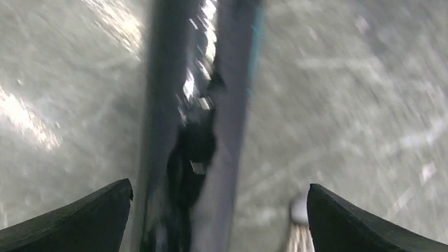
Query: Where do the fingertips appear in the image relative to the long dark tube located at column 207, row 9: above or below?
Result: below
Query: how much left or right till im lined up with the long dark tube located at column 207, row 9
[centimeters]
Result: 0.6 centimeters left
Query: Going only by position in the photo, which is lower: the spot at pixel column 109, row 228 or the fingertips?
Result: the spot at pixel column 109, row 228
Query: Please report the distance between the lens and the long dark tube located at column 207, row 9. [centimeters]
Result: 15.7 centimeters
